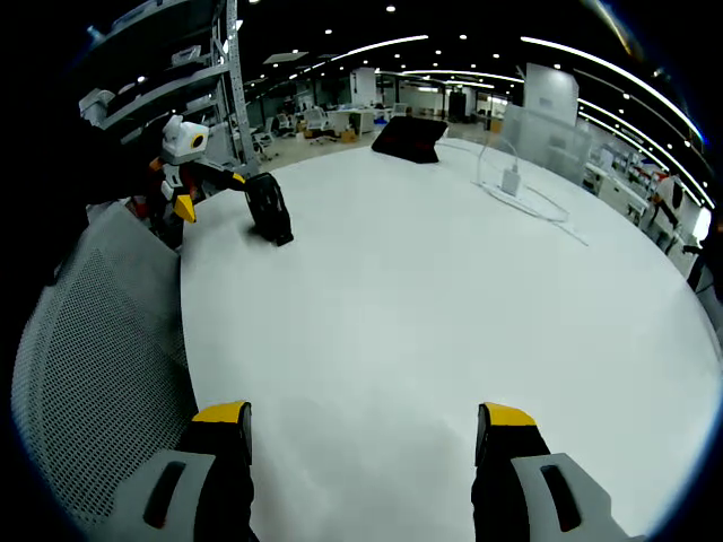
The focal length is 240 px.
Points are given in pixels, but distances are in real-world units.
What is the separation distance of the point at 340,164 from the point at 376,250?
39.6 cm

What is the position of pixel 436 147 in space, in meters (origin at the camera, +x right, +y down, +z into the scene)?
(0.235, -0.454, 0.660)

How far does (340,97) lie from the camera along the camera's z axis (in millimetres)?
4390

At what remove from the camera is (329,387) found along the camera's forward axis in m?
0.165

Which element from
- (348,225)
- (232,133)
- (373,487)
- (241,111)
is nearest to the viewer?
(373,487)

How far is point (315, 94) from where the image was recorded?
422.1 centimetres

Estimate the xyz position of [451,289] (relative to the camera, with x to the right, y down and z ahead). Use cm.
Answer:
(8.5, 0.3, 22.4)

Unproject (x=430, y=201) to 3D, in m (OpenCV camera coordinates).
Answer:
(0.109, -0.139, 0.365)

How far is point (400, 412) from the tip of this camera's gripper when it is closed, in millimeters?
42

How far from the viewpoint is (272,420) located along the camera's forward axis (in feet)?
0.480

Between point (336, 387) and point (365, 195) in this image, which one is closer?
point (336, 387)

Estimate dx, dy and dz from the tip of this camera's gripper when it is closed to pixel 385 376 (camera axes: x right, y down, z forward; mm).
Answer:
(12, 6, 45)

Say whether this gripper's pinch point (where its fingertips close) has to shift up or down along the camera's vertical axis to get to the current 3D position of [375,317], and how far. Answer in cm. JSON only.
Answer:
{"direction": "up", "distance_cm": 3.4}

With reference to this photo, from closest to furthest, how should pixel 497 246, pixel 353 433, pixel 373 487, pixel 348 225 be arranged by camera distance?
pixel 373 487 < pixel 353 433 < pixel 497 246 < pixel 348 225

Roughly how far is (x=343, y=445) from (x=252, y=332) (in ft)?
0.421

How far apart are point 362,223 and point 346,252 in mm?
69

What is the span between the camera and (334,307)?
21.8cm

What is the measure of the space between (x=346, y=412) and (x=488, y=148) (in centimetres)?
95.9

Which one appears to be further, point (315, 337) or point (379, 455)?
point (315, 337)

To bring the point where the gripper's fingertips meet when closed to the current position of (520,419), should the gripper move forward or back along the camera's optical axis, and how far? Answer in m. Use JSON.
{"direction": "back", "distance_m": 0.045}

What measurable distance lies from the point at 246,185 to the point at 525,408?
0.426 m

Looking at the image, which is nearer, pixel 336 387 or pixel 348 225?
pixel 336 387

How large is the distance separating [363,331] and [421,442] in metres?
0.102

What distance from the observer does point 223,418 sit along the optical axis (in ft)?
0.282

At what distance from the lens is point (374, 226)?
31.5 centimetres

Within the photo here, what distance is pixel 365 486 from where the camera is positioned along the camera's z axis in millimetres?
114

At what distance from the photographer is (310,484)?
114 mm
